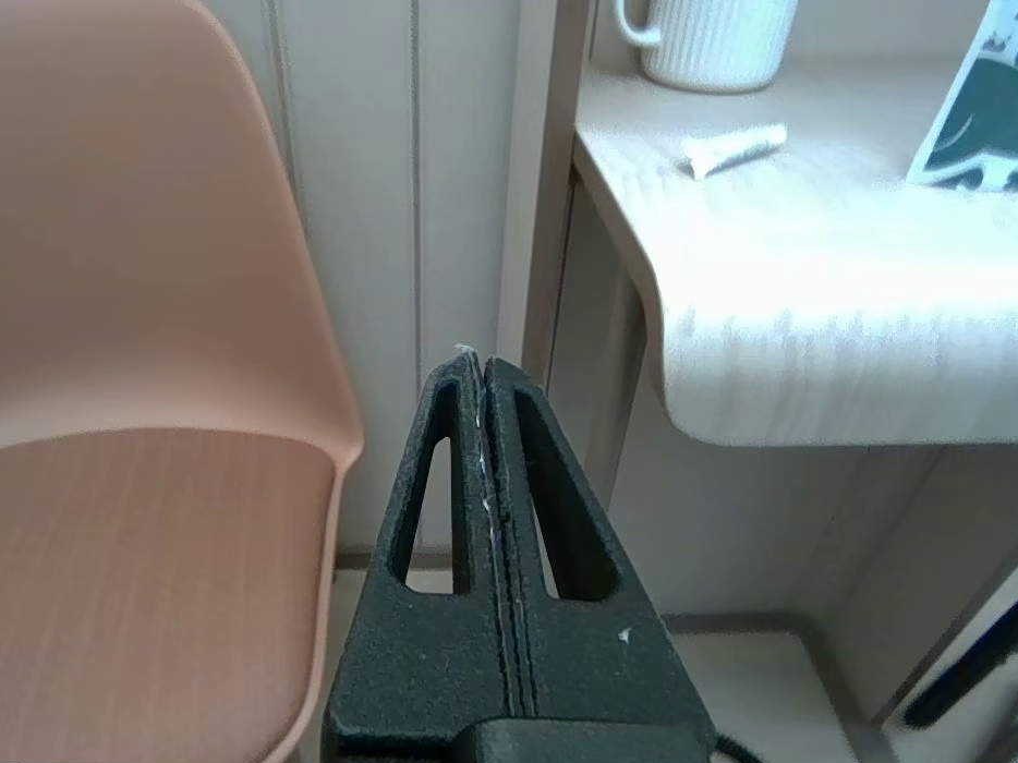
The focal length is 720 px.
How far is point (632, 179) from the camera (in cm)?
36.6
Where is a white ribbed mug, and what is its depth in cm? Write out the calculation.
Position in the image: (710, 39)
Edges: (637, 46), (784, 46)
Span in the image = 784 - 637 = 147 px
Actual span ~ 9.3 cm
Depth = focal length * actual span / span in the image = 720 * 9.3 / 147 = 45.6 cm
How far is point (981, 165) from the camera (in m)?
0.34
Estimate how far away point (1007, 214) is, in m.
0.33
